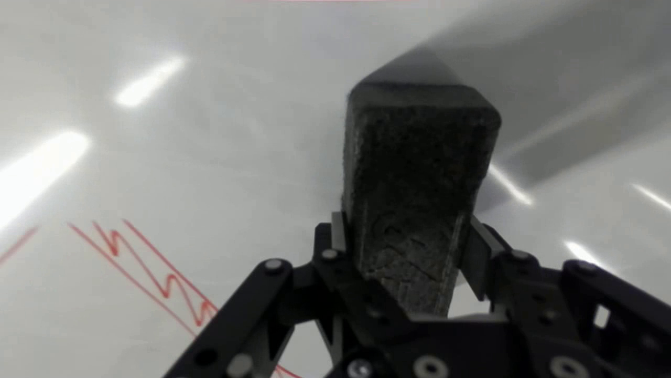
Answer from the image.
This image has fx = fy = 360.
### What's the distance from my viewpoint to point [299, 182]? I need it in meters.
0.16 meters

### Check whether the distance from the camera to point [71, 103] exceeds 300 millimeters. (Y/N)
N

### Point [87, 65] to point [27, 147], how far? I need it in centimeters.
5 centimeters

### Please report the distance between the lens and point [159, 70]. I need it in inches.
5 inches

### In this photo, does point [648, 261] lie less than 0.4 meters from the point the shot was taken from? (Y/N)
Y

